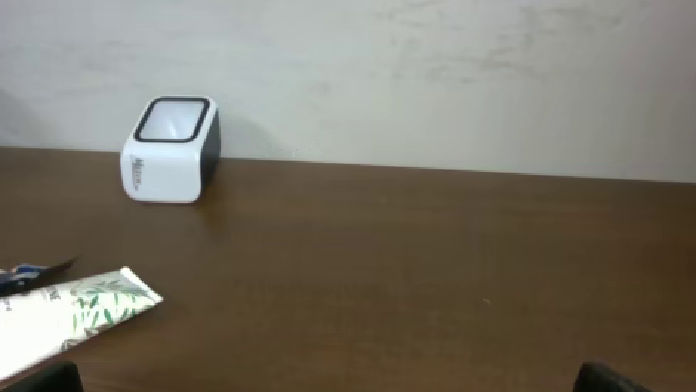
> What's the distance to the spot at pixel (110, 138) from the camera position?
Approx. 649 millimeters
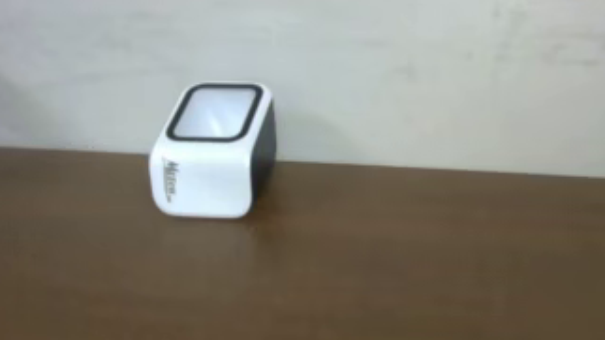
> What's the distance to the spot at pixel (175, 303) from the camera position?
Approx. 436 millimeters
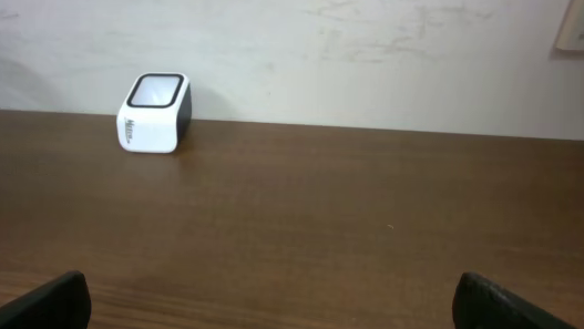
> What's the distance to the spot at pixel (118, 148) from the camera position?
Approx. 527 millimeters
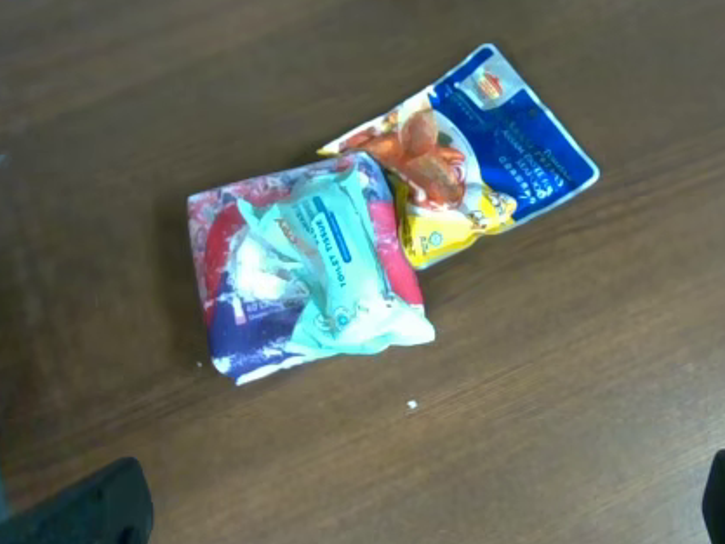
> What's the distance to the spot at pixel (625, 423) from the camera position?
Approx. 354 millimeters
